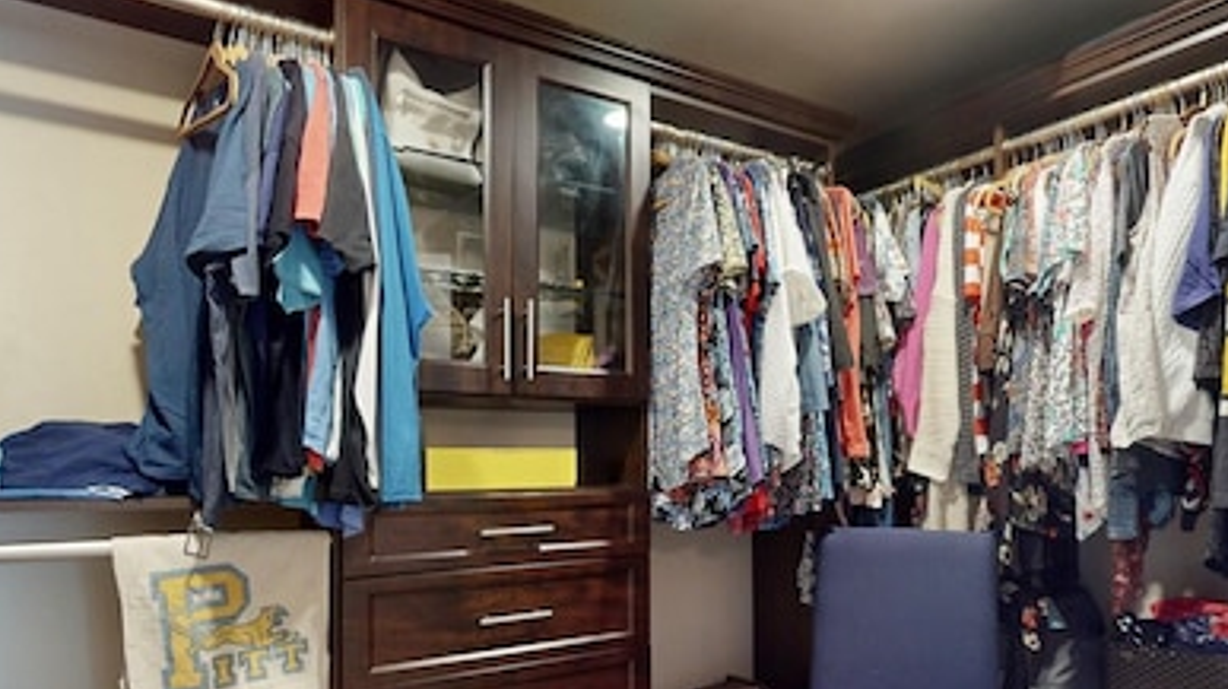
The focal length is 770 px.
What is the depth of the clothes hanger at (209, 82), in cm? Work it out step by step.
Edges: (231, 26), (186, 140)
Physical size ≈ 24.2 cm
Size in pixels = √((231 − 186)² + (140 − 26)²) = 123 px
Distance from the camera = focal length × physical size ÷ size in pixels = 770 × 24.2 ÷ 123 = 151.5 cm
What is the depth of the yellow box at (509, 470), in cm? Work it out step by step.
Edges: (424, 471), (577, 466)
Physical size ≈ 37.4 cm
Size in pixels = √((577 − 424)² + (471 − 466)²) = 153 px
Distance from the camera = focal length × physical size ÷ size in pixels = 770 × 37.4 ÷ 153 = 188.2 cm
